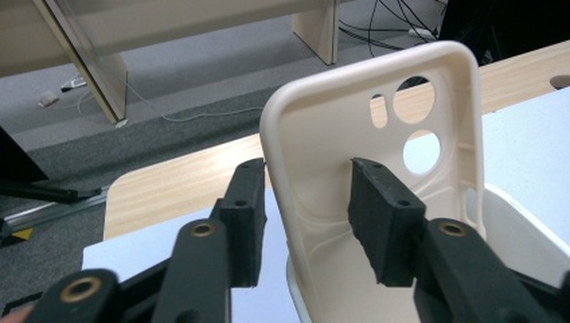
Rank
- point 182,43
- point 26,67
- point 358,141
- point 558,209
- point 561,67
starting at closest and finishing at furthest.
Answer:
point 358,141 < point 558,209 < point 561,67 < point 26,67 < point 182,43

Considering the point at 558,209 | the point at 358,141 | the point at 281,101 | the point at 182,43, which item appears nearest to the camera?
the point at 281,101

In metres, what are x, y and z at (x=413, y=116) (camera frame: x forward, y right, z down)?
(0.340, 0.150, -0.053)

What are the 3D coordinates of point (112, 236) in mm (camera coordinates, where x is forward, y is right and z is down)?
(266, -158, 68)

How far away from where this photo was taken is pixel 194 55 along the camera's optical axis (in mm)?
2035

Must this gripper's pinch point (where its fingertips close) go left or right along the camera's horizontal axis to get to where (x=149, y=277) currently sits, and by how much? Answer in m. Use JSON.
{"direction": "left", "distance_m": 0.040}

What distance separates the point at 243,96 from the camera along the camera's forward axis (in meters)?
1.635

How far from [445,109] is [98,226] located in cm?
128.9

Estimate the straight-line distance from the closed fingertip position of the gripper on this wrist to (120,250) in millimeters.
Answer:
191

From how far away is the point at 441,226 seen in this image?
0.067m

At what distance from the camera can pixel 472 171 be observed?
0.385ft

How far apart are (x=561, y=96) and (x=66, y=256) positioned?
135.5 cm

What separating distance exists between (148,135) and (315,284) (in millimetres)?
1544

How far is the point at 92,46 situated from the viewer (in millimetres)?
1282

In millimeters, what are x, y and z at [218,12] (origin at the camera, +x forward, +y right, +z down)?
(1372, -313, -705)

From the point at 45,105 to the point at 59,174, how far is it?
696 mm

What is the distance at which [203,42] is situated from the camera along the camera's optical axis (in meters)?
2.168

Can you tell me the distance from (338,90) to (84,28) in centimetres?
151.3

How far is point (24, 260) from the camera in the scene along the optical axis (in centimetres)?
103.3

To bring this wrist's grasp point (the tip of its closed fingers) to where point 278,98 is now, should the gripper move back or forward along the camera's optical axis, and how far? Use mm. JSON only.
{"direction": "back", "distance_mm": 35}

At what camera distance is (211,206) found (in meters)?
0.275

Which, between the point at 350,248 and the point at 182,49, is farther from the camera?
the point at 182,49

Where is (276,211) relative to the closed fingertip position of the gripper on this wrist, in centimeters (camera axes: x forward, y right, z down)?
(12.5, -1.6, 3.3)

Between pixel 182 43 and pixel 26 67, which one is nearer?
pixel 26 67

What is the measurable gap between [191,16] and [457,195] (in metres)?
1.485

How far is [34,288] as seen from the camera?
96.2 cm

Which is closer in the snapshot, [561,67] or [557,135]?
[557,135]
